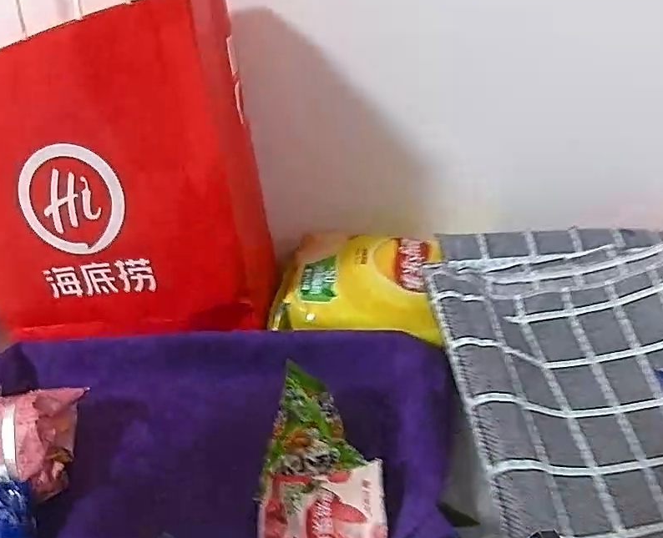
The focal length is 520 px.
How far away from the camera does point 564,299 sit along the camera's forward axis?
0.354m

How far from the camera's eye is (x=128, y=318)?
1.199ft

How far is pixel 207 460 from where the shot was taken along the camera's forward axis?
0.307 meters

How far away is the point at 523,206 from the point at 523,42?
0.150 m

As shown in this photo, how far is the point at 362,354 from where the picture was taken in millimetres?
347

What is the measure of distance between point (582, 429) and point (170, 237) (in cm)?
28.5

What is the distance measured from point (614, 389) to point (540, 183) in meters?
0.199

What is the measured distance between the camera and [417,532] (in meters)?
0.221

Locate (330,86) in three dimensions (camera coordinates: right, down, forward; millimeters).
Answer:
(-2, -145, 386)

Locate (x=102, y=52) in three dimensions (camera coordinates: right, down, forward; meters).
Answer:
(-0.128, -0.131, 0.257)

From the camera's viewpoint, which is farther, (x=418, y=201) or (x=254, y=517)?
(x=418, y=201)

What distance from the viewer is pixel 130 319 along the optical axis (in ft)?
1.202

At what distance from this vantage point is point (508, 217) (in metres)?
0.444

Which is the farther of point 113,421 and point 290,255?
point 290,255

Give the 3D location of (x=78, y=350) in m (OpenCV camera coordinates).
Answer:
(-0.201, 0.055, 0.373)

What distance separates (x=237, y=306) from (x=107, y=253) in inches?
3.96

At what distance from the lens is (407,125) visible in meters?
0.403

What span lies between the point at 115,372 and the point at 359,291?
0.198m

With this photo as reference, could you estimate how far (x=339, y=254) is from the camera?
16.12 inches

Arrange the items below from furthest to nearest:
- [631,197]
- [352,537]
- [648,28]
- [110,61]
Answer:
[631,197] > [648,28] > [110,61] > [352,537]

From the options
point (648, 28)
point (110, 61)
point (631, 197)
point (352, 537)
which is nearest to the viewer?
point (352, 537)

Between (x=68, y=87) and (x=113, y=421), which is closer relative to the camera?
(x=68, y=87)

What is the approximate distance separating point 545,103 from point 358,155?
16.1 centimetres
